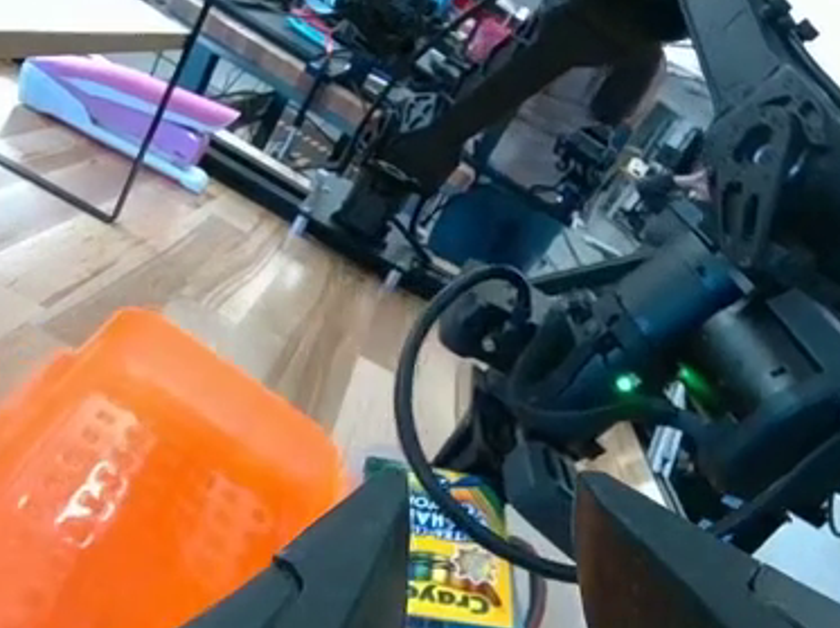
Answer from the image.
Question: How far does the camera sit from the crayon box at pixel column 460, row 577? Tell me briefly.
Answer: 0.332 m from the camera.

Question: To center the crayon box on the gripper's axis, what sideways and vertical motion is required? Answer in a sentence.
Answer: Move 0.000 m to the left and 0.142 m down to align with the crayon box.

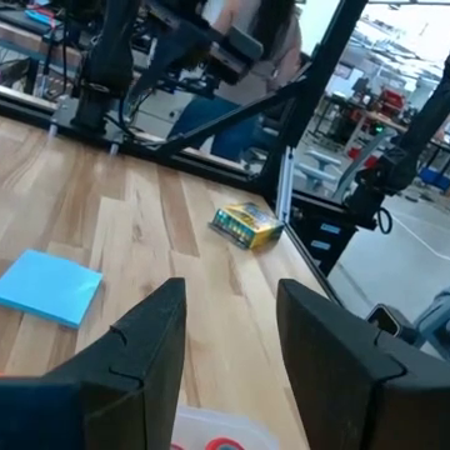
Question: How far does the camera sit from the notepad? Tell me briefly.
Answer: 0.358 m from the camera.

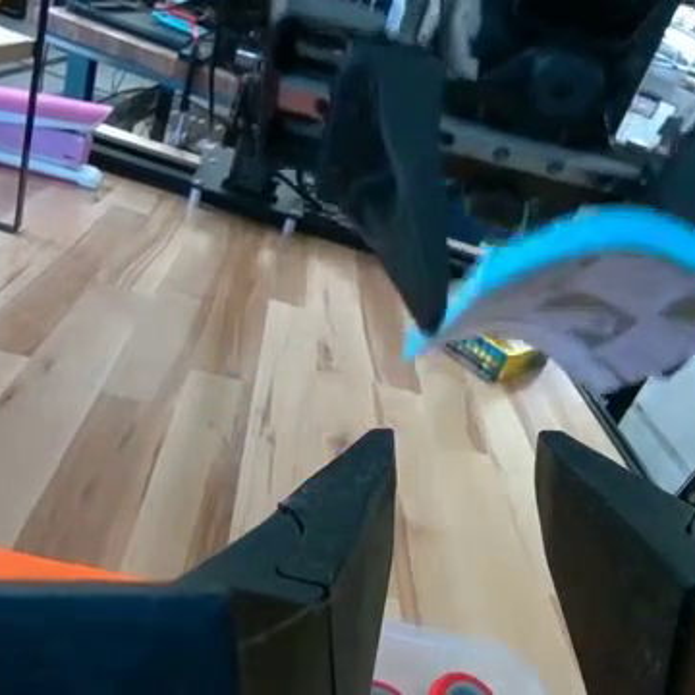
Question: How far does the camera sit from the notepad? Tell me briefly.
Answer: 0.135 m from the camera.

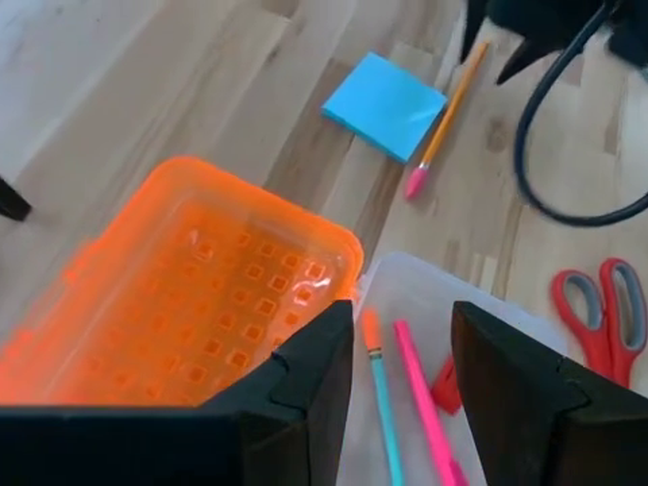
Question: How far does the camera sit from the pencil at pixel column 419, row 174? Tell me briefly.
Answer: 0.329 m from the camera.

